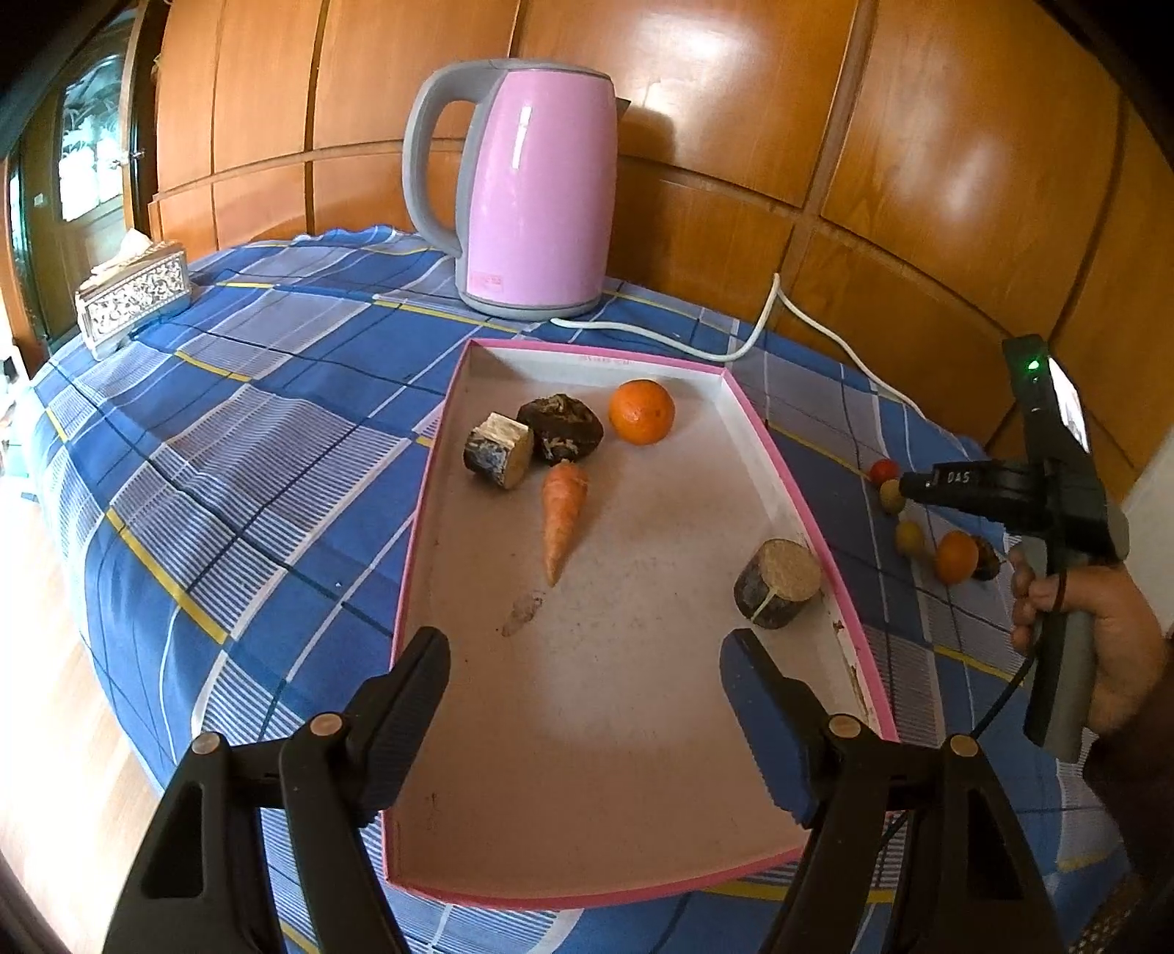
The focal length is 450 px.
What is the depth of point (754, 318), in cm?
48.0
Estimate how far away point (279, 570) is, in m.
0.171
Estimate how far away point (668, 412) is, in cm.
25.1
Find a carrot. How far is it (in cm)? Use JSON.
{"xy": [564, 492], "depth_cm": 20.7}
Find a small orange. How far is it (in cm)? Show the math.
Location: (642, 412)
Opposite edges: (608, 412), (674, 412)
Span in pixels = 674 − 608 = 66 px
Physical span ≈ 3.8 cm
Distance = focal length × physical span / span in pixels = 450 × 3.8 / 66 = 25.9 cm
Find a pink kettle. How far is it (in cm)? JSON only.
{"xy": [536, 180], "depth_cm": 28.6}
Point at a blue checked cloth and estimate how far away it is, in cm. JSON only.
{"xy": [230, 475], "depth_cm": 20.2}
